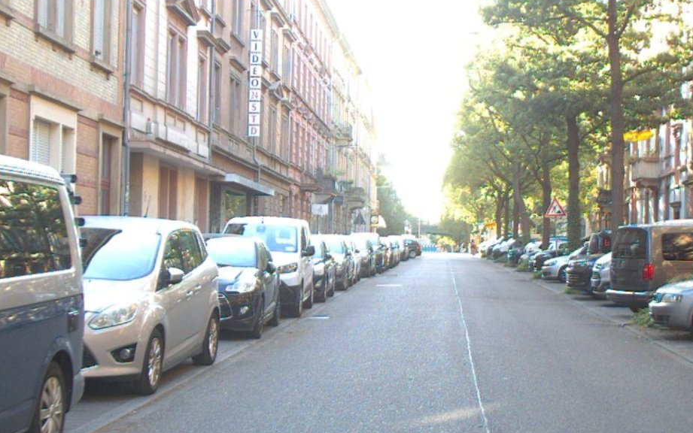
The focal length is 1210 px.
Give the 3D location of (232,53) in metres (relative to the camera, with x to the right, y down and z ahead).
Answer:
(-4.29, -5.83, 45.73)

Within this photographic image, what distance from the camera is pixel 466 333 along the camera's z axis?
1944 cm

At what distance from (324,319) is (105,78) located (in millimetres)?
9644

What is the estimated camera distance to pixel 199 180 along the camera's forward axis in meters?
41.1

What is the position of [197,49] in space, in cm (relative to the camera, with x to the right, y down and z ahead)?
(-484, -518, 3944)

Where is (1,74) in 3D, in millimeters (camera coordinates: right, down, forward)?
(-6146, -2407, 21637)

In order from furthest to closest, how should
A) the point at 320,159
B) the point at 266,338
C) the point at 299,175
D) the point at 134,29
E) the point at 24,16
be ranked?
the point at 320,159 → the point at 299,175 → the point at 134,29 → the point at 24,16 → the point at 266,338

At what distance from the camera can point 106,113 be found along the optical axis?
95.2 ft

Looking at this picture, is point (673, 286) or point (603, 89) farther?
point (603, 89)

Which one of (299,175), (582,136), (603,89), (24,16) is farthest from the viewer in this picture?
(299,175)

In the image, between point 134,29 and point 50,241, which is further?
point 134,29

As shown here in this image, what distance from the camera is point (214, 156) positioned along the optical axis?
42.4 m

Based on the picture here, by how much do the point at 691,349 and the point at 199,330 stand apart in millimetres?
7721

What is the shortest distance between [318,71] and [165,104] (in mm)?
41462

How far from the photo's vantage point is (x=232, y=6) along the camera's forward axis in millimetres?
45760

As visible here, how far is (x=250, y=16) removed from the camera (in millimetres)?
49415

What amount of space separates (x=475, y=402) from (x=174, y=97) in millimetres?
25793

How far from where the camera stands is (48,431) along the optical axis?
8046 millimetres

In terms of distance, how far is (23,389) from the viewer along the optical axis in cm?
746

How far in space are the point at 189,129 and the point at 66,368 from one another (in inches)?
1175

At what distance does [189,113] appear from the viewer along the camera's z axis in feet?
124

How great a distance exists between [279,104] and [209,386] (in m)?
46.3

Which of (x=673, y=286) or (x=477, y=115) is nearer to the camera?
(x=673, y=286)
